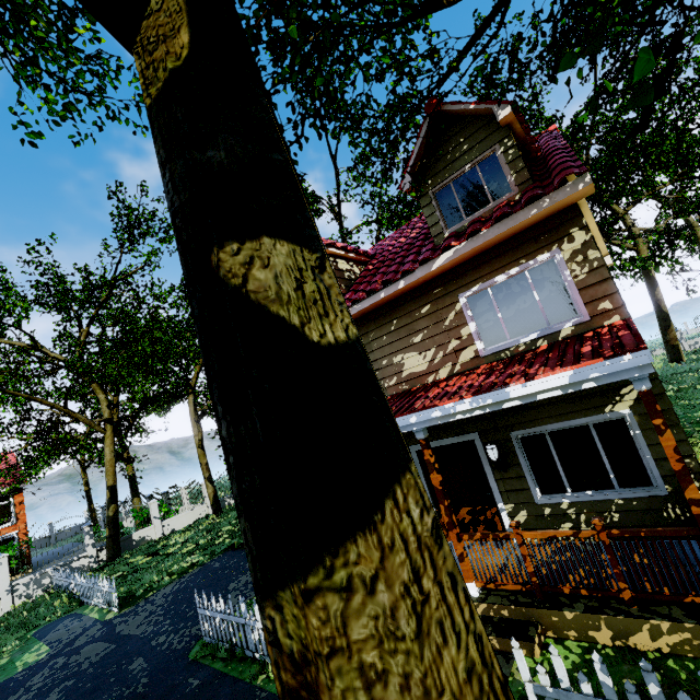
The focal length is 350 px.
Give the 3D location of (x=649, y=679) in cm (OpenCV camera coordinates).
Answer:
(254, 280, 297)

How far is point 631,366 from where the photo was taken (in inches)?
165

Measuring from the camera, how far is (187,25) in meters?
1.50

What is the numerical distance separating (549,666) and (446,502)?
2265 mm

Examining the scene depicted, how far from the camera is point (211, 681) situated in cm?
638

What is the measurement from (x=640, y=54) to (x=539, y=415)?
21.4 ft

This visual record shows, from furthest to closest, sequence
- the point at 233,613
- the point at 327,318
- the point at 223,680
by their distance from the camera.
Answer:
the point at 233,613 → the point at 223,680 → the point at 327,318

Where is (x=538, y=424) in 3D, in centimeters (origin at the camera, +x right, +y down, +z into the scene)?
(359, 143, 666)

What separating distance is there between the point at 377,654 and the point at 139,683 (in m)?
9.60

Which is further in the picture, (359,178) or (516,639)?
(359,178)

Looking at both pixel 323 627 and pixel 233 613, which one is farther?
pixel 233 613

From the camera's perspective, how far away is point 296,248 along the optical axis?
1300 mm

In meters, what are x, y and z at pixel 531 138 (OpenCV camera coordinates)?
(3.95, -4.61, 7.63)

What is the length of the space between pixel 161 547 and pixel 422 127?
21.4 metres

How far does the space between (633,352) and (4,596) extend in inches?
979

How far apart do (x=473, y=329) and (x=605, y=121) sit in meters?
24.9

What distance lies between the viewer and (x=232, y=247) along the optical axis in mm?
1207

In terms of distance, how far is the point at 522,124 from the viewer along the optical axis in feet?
23.6

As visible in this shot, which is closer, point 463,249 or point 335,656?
point 335,656

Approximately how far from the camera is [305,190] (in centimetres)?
3150

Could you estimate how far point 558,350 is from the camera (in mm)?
5727

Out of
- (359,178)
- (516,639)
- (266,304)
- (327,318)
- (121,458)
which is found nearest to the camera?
(266,304)

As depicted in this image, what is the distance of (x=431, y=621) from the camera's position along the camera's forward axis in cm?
93
